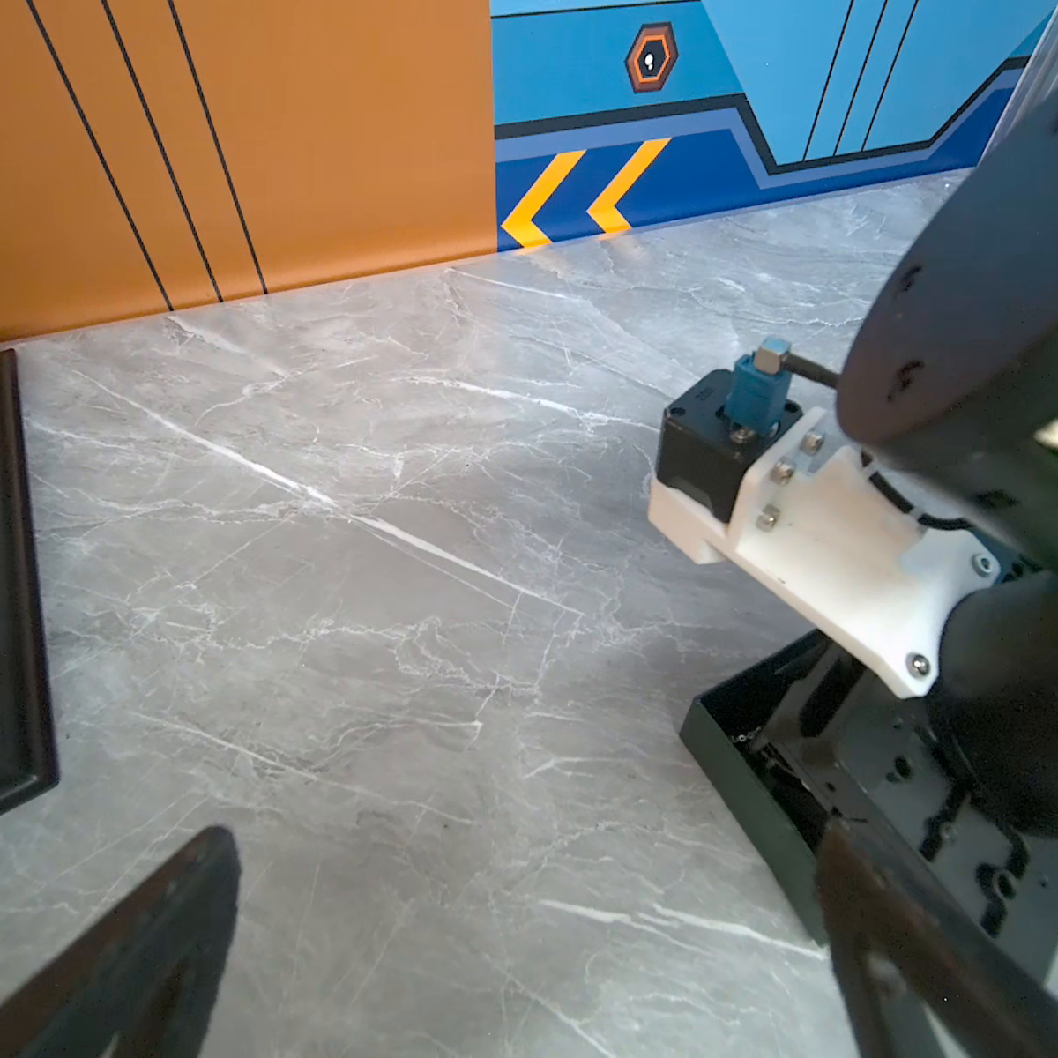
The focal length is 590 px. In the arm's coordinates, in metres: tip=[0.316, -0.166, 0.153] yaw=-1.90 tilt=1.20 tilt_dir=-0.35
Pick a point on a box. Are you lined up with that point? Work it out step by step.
Box: at (739, 762)
Spot straight below the gripper: (516, 978)
Error right in the image ≈ 0.079 m
Error up in the image ≈ 0.057 m
Image right, in the arm's axes = (cos(yaw), sin(yaw)) = (cos(-1.90), sin(-1.90)) = (-0.323, -0.946)
Image up, in the arm's axes = (-sin(yaw), cos(yaw)) = (0.946, -0.323)
Move = error right × image right + error up × image up = 0.079 × (-0.323, -0.946) + 0.057 × (0.946, -0.323) = (0.028, -0.093) m
Target = tip + move = (0.316, -0.166) + (0.028, -0.093) = (0.344, -0.259) m
Length of the move = √(0.028² + (-0.093)²) = 0.097 m
Lined up (within 0.02 m)? 0.097 ≥ 0.02, so no
